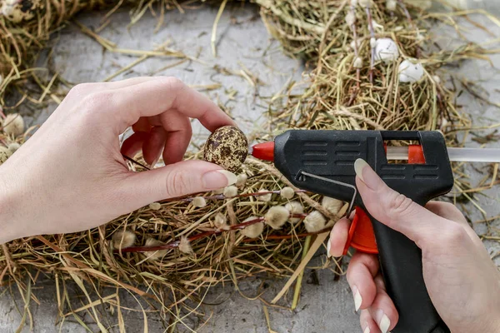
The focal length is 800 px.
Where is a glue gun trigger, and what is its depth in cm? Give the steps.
Pixel: (361, 234)
Endpoints: (359, 207), (362, 251)
Size in the image = √((362 − 359)² + (251 − 207)²) = 44 px
Physical size ≈ 2.7 cm
Distance = focal length × physical size / size in the image = 800 × 2.7 / 44 = 49.1 cm
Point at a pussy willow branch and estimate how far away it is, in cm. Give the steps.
Pixel: (200, 236)
Endpoints: (115, 252), (305, 214)
Size in the image = √((305 − 115)² + (252 − 214)²) = 194 px
Physical size ≈ 12.4 cm
Distance = focal length × physical size / size in the image = 800 × 12.4 / 194 = 51.1 cm
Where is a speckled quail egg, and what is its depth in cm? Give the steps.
Pixel: (227, 148)
Endpoints: (214, 163), (241, 131)
Size in the image = √((241 − 214)² + (163 − 131)²) = 42 px
Physical size ≈ 2.5 cm
Distance = focal length × physical size / size in the image = 800 × 2.5 / 42 = 47.6 cm
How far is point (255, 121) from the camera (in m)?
0.600
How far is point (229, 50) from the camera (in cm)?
64.9
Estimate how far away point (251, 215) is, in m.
0.524
